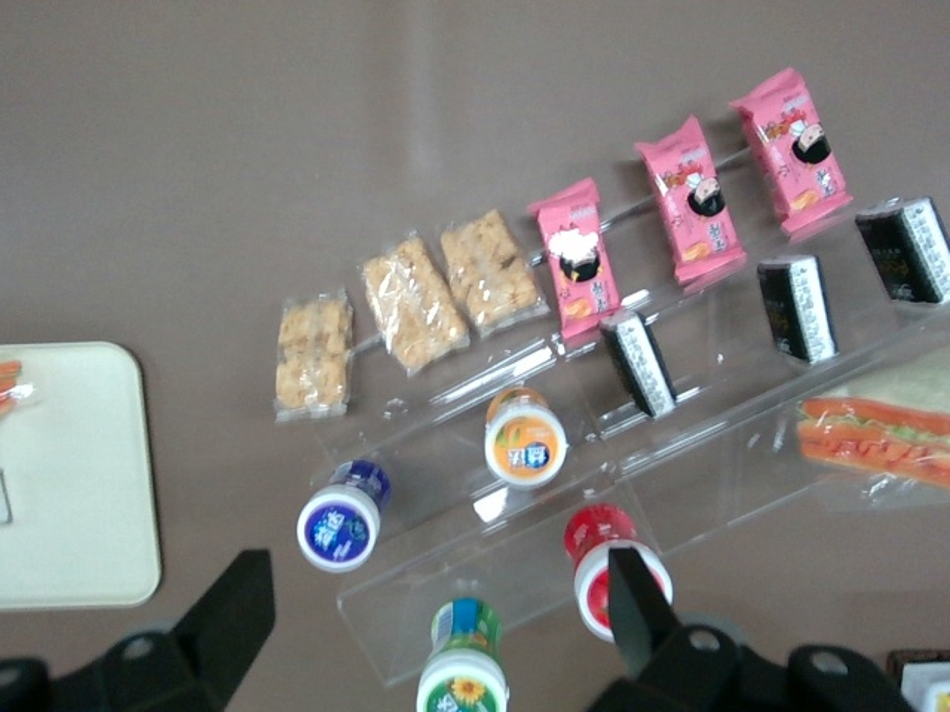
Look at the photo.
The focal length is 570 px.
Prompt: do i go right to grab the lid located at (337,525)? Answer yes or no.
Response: no

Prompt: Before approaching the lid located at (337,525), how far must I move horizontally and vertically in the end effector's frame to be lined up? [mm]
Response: The gripper should go 91 mm to the left and 93 mm down.

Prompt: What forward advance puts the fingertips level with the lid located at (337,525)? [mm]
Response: 228 mm ahead.

